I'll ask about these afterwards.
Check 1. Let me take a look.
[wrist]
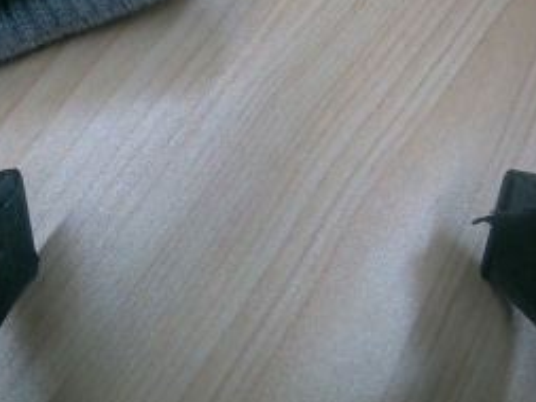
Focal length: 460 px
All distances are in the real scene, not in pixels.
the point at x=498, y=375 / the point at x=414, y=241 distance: 3.0 cm
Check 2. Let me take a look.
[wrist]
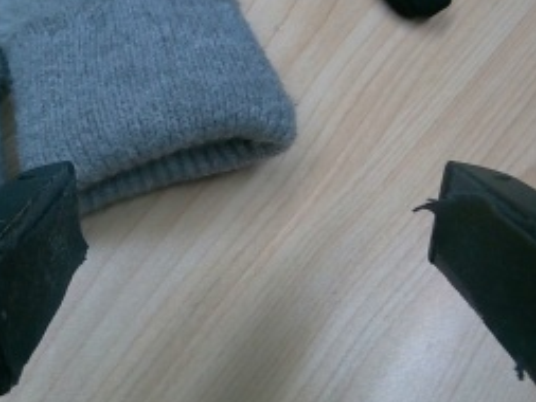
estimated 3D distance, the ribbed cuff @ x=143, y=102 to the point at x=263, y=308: 7.3 cm
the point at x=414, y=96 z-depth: 18.7 cm
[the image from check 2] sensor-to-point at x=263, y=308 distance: 14.3 cm
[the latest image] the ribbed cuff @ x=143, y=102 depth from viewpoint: 13.8 cm
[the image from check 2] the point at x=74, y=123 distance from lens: 13.6 cm
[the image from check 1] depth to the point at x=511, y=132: 11.4 cm
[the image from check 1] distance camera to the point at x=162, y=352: 8.8 cm
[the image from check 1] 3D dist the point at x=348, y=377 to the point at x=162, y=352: 3.6 cm
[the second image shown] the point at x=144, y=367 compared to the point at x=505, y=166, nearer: The point at x=144, y=367
